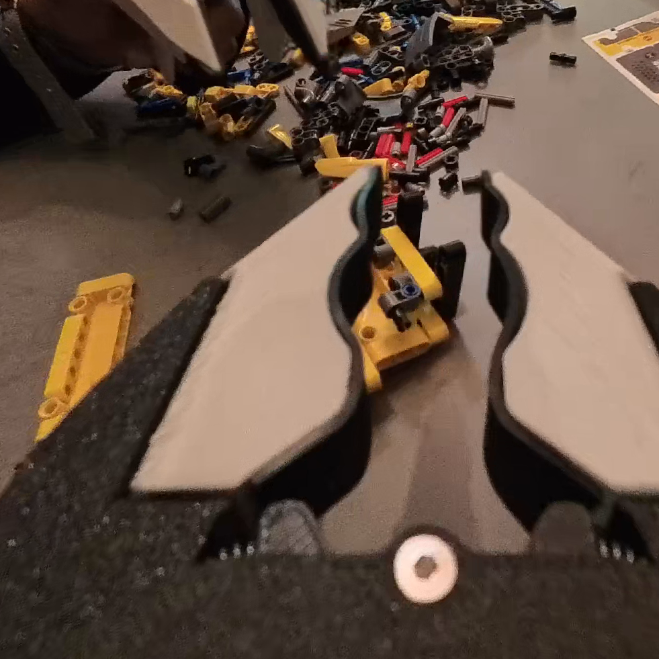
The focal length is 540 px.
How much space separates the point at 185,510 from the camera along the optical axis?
0.230ft

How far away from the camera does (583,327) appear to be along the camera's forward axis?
8.0 centimetres

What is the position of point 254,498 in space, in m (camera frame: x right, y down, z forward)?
(-0.007, 0.018, 0.071)

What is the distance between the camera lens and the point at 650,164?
22.6 centimetres

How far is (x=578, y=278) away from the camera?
0.289 ft

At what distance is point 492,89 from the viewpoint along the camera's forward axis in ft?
0.94

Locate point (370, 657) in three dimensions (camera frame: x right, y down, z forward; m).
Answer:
(0.005, 0.027, 0.053)

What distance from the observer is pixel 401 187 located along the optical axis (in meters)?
0.26

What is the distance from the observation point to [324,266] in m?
0.10

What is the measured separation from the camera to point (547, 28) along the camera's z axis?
1.005 feet

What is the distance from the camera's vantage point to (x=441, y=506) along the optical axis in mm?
181

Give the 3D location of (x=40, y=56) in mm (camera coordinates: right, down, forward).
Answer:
(-152, -152, 307)
